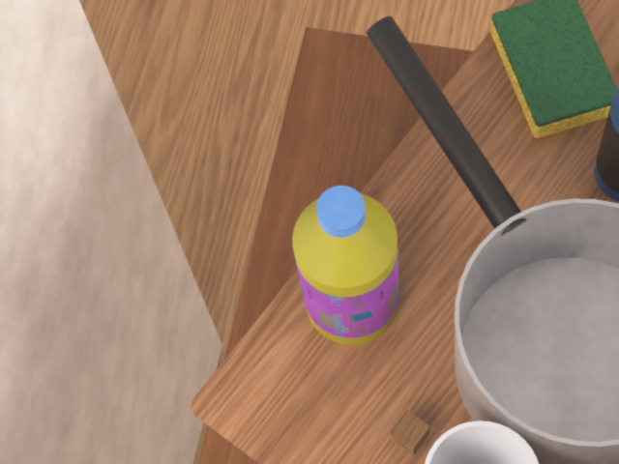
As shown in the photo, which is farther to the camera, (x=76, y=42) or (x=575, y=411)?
(x=76, y=42)

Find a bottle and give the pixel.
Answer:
(347, 265)

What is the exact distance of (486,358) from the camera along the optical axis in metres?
0.958

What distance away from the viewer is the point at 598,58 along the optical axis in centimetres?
102.3

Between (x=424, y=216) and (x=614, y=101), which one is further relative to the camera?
(x=424, y=216)

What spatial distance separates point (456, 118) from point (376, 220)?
4.22 inches

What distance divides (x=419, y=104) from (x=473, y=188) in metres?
0.070

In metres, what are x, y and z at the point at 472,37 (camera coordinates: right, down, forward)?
(0.263, -0.314, 2.164)

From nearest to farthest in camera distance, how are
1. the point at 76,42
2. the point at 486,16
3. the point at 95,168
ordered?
the point at 76,42
the point at 95,168
the point at 486,16

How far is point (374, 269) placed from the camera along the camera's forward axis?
86.6 centimetres

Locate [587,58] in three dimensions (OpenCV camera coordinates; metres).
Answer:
(0.212, -0.132, 1.024)

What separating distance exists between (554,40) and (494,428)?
0.331 metres

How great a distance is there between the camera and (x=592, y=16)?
42.02 inches

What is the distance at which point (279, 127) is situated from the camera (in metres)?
2.125

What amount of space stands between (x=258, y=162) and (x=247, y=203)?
71 mm

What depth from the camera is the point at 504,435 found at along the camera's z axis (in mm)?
861

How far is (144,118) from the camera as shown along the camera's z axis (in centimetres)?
214.9

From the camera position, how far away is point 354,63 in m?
1.067
